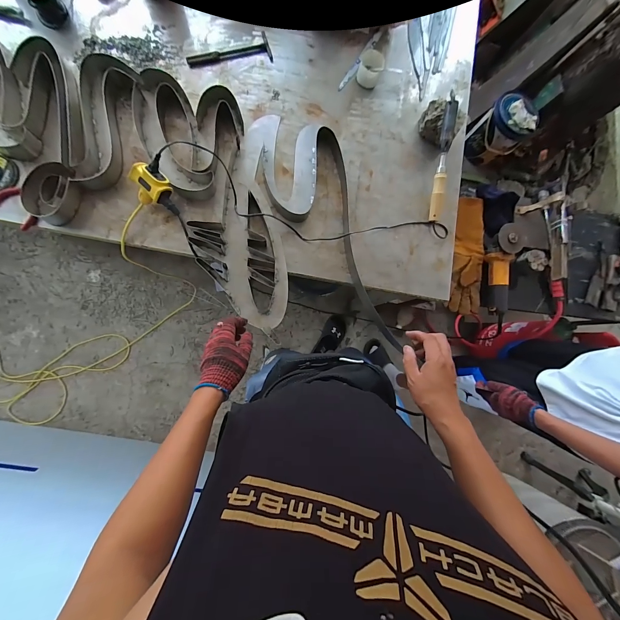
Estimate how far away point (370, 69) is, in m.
0.760
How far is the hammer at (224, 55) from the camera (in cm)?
78.5
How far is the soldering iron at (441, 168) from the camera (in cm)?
77.2
